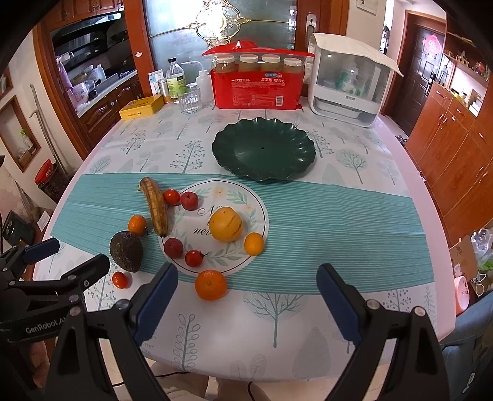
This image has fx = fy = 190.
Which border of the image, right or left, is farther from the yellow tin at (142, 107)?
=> Right
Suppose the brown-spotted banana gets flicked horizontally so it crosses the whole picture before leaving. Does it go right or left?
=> Right
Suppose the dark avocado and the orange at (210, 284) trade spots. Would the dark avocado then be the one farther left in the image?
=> No
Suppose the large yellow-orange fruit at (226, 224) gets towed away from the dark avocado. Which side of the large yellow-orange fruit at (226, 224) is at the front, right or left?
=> Right
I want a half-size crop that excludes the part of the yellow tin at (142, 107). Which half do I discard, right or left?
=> Left
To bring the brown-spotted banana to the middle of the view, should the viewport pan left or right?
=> Left
